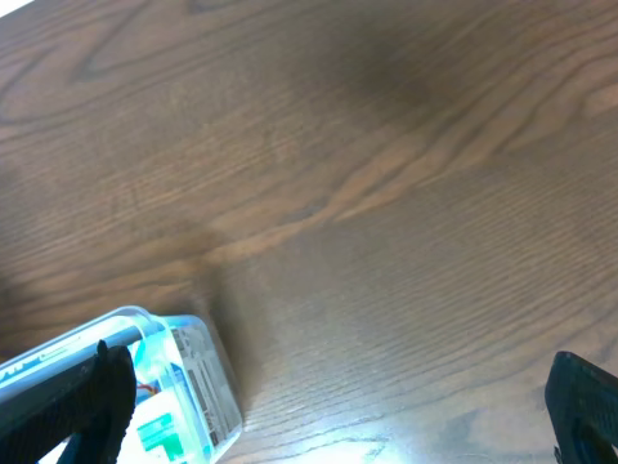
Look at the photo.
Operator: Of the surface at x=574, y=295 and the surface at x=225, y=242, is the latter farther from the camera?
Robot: Yes
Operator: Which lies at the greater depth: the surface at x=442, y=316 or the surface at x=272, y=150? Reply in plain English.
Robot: Farther: the surface at x=272, y=150
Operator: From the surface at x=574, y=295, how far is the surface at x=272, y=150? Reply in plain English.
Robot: Looks like 11 inches.
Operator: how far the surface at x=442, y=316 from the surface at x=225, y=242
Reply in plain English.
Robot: Looks like 8 inches.
